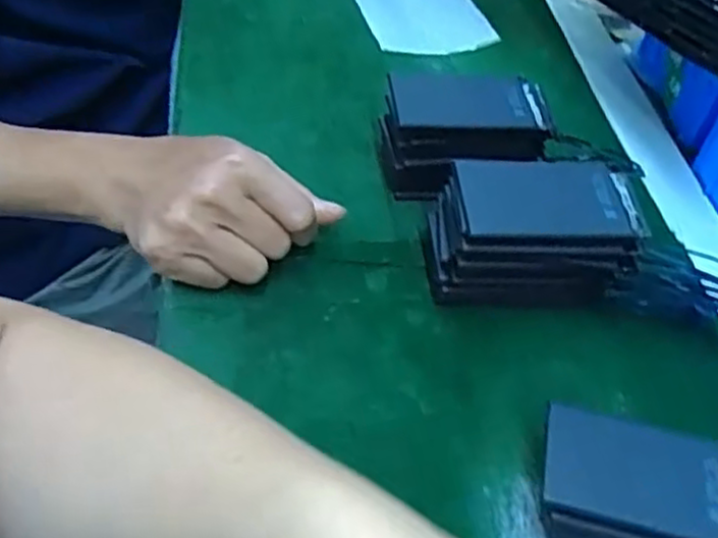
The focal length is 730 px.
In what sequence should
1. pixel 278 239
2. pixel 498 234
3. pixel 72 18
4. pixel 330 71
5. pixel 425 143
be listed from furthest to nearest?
pixel 72 18 > pixel 330 71 > pixel 425 143 > pixel 278 239 > pixel 498 234

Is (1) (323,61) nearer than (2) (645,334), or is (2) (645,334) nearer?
(2) (645,334)

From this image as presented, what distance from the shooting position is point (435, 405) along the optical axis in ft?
1.147

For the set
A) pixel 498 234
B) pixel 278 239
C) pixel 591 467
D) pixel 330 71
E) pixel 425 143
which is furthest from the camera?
pixel 330 71

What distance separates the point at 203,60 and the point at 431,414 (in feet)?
1.049

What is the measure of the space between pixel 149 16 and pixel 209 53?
148mm

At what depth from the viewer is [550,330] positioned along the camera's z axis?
0.385 meters

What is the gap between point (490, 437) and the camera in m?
0.345

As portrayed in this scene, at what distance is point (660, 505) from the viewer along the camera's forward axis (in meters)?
0.290

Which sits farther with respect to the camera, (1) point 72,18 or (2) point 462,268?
(1) point 72,18

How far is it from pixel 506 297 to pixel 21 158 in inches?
10.94

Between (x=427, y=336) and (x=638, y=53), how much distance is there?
1.144ft

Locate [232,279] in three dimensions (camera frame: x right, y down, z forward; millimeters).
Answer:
(-64, 5, 373)

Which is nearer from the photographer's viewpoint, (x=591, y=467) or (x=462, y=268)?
(x=591, y=467)

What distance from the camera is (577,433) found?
0.307m

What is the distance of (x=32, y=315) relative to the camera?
0.996 feet

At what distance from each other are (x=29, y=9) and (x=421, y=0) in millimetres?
312

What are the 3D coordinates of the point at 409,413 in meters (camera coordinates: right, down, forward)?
(0.024, 0.068, 0.345)

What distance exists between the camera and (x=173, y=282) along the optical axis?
0.371 meters

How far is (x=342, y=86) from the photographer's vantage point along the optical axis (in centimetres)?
51.7

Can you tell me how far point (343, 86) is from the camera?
51.7 cm

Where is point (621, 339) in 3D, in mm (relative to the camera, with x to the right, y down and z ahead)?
(137, 37, 383)

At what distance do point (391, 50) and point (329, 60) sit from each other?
0.168 feet
